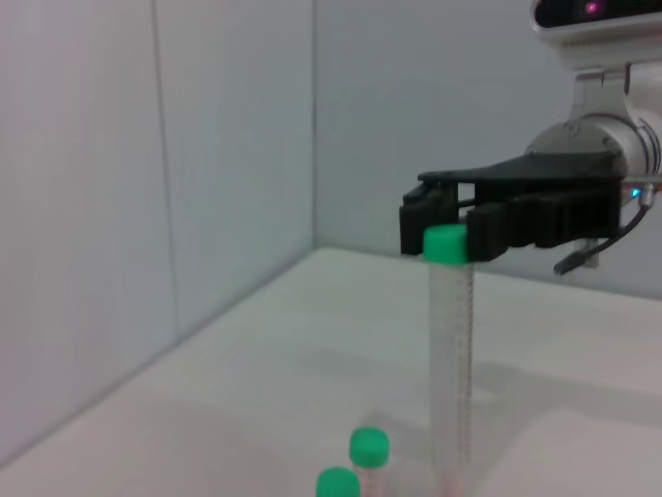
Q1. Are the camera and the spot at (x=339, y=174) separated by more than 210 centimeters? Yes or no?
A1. no

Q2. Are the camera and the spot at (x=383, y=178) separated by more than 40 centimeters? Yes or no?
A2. yes

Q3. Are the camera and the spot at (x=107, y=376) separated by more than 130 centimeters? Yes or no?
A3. no

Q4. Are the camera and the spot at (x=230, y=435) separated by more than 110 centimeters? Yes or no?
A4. no

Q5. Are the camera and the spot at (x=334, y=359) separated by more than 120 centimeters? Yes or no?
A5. no

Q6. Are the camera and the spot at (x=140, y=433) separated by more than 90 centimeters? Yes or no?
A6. no

